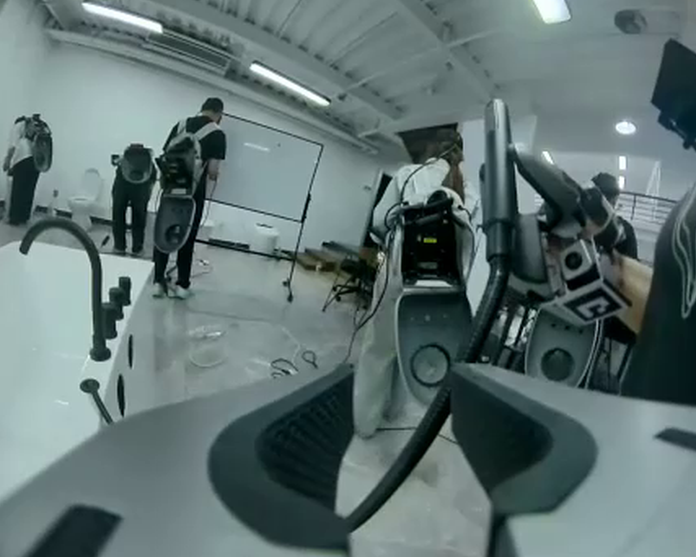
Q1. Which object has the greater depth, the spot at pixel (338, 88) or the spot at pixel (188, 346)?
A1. spot at pixel (338, 88)

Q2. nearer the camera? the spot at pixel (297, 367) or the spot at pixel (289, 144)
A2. spot at pixel (297, 367)

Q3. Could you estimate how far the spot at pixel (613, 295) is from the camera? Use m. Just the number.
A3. 0.13

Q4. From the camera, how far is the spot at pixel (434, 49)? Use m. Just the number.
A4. 1.45

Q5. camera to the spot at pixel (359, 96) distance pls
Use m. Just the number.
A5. 2.84

